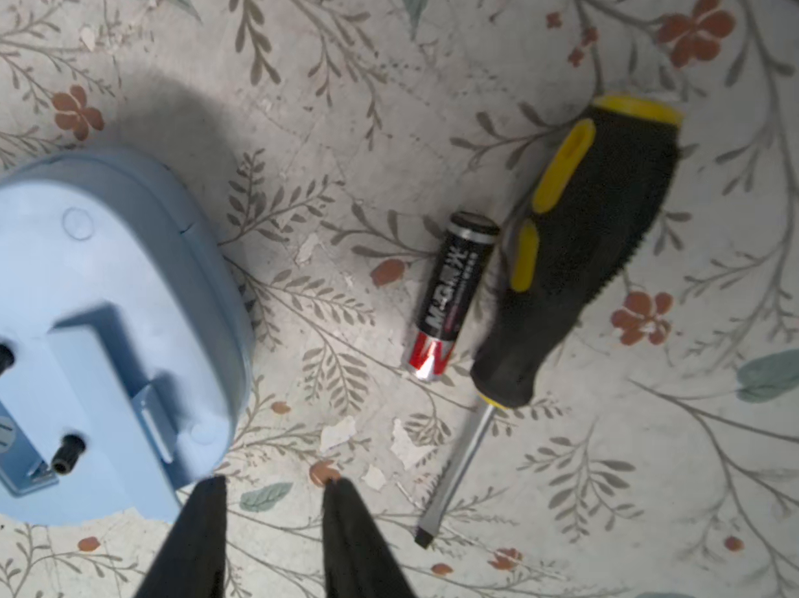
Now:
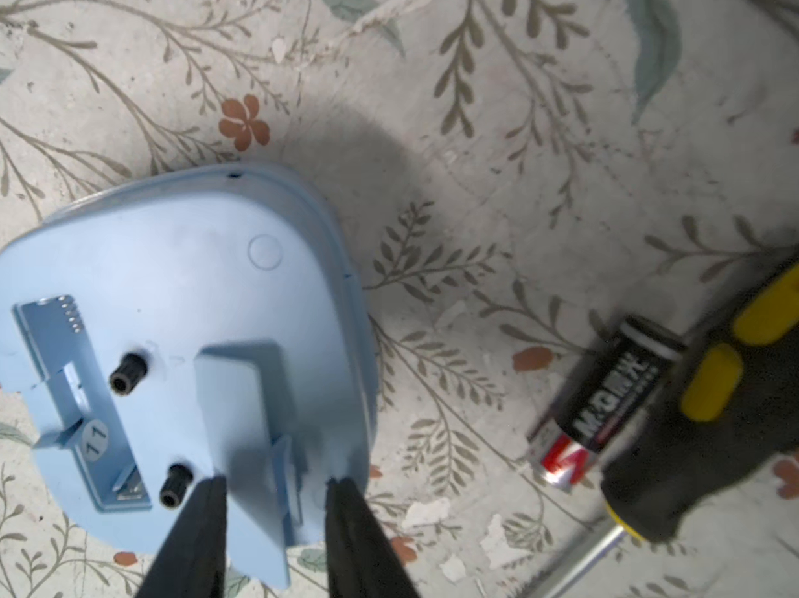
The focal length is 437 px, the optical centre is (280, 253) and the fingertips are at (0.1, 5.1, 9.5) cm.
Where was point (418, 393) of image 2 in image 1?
[300, 327]
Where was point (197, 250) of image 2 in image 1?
[19, 236]
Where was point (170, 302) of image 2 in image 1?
[12, 288]
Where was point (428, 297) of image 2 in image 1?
[283, 237]
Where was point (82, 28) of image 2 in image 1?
out of view
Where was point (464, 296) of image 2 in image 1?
[314, 229]
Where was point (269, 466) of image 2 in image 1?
[135, 416]
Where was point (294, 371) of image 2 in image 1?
[135, 325]
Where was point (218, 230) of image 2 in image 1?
[31, 214]
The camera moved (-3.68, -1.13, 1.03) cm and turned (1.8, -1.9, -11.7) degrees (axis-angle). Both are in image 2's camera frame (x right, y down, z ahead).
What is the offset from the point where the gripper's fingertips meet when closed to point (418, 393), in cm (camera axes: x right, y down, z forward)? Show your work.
Same point in image 1: (300, 327)
Lens distortion: small
With the camera's turn undone = (300, 327) rotated by (-1.8, 1.9, 11.7) degrees = (298, 345)
Parallax in x = 298 - 418 = -120 px
Pixels from centre = 298 - 280 = 18 px
Depth = (focal length * move right - pixels from centre * move ahead) / parallax = (437 * (-3.68) - 18 * 1.03) / (-120) = (-1608.16 - 18.54) / (-120) = -1626.7 / (-120) = 13.6 cm
Right of the camera: about 4.3 cm
Down from the camera: about 4.1 cm
Offset = (right, down, depth) - fingertips = (4.3, 4.1, 13.6) - (0.1, 5.1, 9.5) = (4.2, -1.0, 4.1) cm
Between the fingers? no
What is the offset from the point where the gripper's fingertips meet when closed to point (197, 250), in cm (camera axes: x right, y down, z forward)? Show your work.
Same point in image 1: (19, 236)
Lens distortion: small
With the camera's turn undone = (19, 236) rotated by (-1.8, 1.9, 11.7) degrees = (46, 200)
Parallax in x = 46 - 197 = -151 px
Pixels from centre = 46 - 280 = -234 px
Depth = (focal length * move right - pixels from centre * move ahead) / parallax = (437 * (-3.68) - (-234) * 1.03) / (-151) = (-1608.16 - (-241.02)) / (-151) = -1367.14 / (-151) = 9.1 cm
Right of the camera = (x - centre x) * depth / focal length = (197 - 280) * 9.1 / 437 = -1.7 cm
Down from the camera = (y - centre y) * depth / focal length = (250 - 253) * 9.1 / 437 = -0.1 cm
Offset = (right, down, depth) - fingertips = (-1.7, -0.1, 9.1) - (0.1, 5.1, 9.5) = (-1.8, -5.2, -0.4) cm
Between the fingers? no
